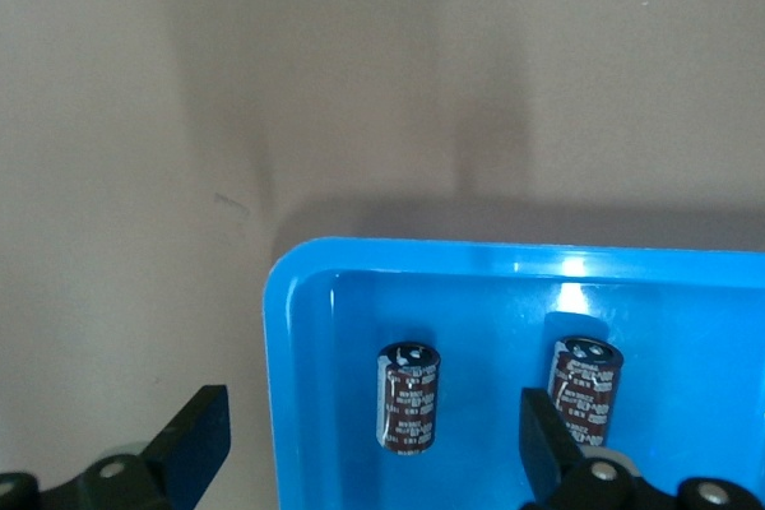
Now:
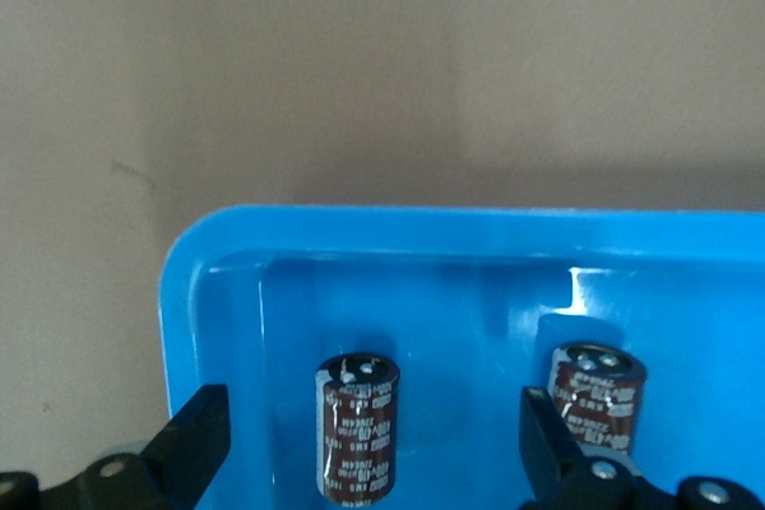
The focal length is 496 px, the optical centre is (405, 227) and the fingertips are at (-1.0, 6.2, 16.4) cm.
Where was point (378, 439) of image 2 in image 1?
[425, 406]
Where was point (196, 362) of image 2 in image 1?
[290, 349]
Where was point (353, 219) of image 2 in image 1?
[411, 251]
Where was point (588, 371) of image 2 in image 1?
[580, 359]
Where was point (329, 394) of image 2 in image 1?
[389, 373]
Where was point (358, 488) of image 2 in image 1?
[410, 441]
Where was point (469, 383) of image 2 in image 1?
[492, 364]
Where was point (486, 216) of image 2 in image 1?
[508, 248]
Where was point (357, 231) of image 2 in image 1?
[414, 259]
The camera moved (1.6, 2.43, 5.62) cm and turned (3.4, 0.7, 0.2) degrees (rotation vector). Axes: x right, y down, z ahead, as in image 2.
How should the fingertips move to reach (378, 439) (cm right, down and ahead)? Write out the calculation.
In image 1: (425, 406)
Lens distortion: small
Corrected for the turn = (425, 406) rotated by (-3.4, -0.7, -0.2) degrees = (420, 440)
Shift in x = 420 - 378 = 42 px
Pixels from centre = 420 - 405 = 15 px
Depth = (focal length × move right - pixels from centre × move ahead) / shift = (496 × 1.6 - 15 × 5.62) / 42 = (793.6 - 84.3) / 42 = 709.3 / 42 = 16.9 cm
Right of the camera = (x - centre x) × depth / focal length = (378 - 405) × 16.9 / 496 = -0.9 cm
Down from the camera = (y - centre y) × depth / focal length = (439 - 227) × 16.9 / 496 = 7.2 cm
From the fingertips = (right, down, depth) - fingertips = (-0.9, 7.2, 16.9) - (-1.0, 6.2, 16.4) = (0.1, 1.0, 0.5) cm
Between the fingers? maybe
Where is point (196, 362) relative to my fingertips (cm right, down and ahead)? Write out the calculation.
In image 1: (290, 349)
Lens distortion: small
Corrected for the turn = (290, 349) rotated by (-3.4, -0.7, -0.2) degrees = (282, 382)
Shift in x = 282 - 196 = 86 px
Pixels from centre = 282 - 405 = -123 px
Depth = (focal length × move right - pixels from centre × move ahead) / shift = (496 × 1.6 - (-123) × 5.62) / 86 = (793.6 - (-691.26)) / 86 = 1484.86 / 86 = 17.3 cm
Right of the camera = (x - centre x) × depth / focal length = (196 - 405) × 17.3 / 496 = -7.3 cm
Down from the camera = (y - centre y) × depth / focal length = (362 - 227) × 17.3 / 496 = 4.7 cm
From the fingertips = (right, down, depth) - fingertips = (-7.3, 4.7, 17.3) - (-1.0, 6.2, 16.4) = (-6.3, -1.5, 0.9) cm
Between the fingers? no
